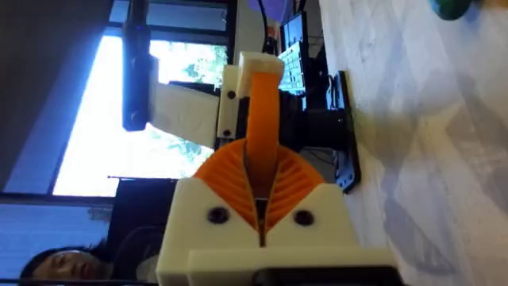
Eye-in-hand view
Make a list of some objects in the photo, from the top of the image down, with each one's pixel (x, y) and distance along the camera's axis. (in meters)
- window: [194, 14]; 3.199 m
- computer monitor: [294, 31]; 0.860 m
- computer monitor: [293, 81]; 0.879 m
- window: [98, 151]; 2.491 m

